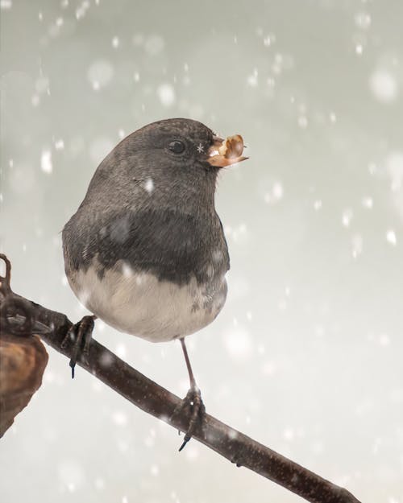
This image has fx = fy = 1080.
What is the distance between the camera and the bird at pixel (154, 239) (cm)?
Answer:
39.4 cm
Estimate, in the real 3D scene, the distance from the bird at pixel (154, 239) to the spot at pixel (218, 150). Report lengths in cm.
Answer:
4.1 cm
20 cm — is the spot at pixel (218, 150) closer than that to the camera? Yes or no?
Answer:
No
